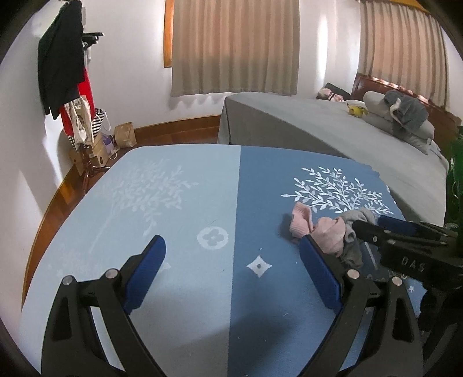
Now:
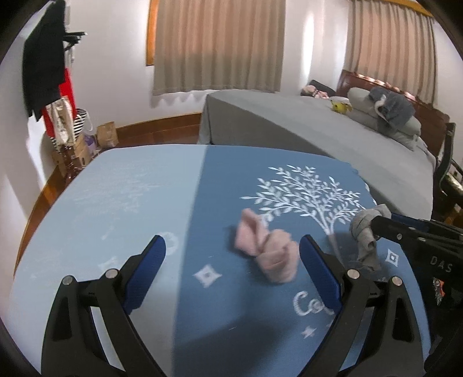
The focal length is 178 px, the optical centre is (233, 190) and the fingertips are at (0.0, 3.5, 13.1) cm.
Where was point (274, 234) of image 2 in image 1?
[323, 224]
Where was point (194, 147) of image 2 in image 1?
[227, 147]
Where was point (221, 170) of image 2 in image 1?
[259, 169]
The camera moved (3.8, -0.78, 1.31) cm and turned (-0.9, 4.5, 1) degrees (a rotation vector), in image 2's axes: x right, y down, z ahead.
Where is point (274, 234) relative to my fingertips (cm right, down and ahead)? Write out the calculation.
Same point in image 1: (323, 224)
Lens distortion: too large to triangulate
Estimated depth ≈ 15.8 cm
Right of the camera ≈ 3.8 cm
Down from the camera ≈ 4.0 cm
From the fingertips = (right, down, depth) − fingertips = (3.8, 4.0, 15.8) − (0.0, 3.5, 13.1) = (3.8, 0.5, 2.7) cm
If I closed now, would that point be between the fingertips? no
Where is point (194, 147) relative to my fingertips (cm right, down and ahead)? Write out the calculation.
Same point in image 1: (227, 147)
Lens distortion: too large to triangulate
Estimated depth ≈ 34.7 cm
Right of the camera ≈ -8.0 cm
Down from the camera ≈ -8.6 cm
From the fingertips = (right, down, depth) − fingertips = (-8.0, -8.6, 34.7) − (0.0, 3.5, 13.1) = (-8.0, -12.1, 21.6) cm
If I closed now, would that point be between the fingertips? no
